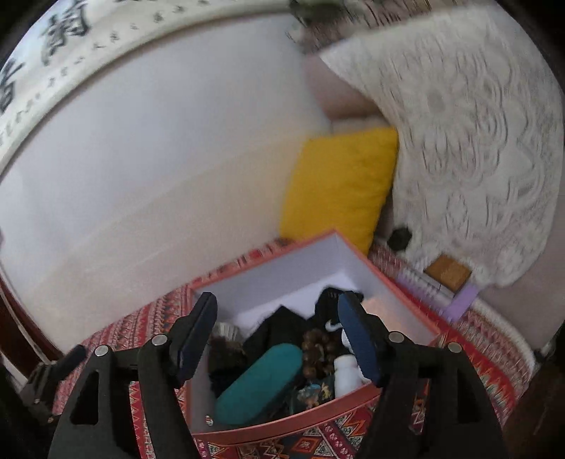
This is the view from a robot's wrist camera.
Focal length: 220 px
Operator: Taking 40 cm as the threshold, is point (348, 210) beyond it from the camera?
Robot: Yes.
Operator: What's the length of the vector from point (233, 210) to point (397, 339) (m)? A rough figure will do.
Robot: 0.72 m.
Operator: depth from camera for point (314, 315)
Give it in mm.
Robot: 415 mm.
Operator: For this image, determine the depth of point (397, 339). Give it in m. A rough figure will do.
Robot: 0.07 m.
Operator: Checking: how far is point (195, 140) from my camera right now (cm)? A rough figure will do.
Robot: 62 cm.
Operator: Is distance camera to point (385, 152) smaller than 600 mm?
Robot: Yes.
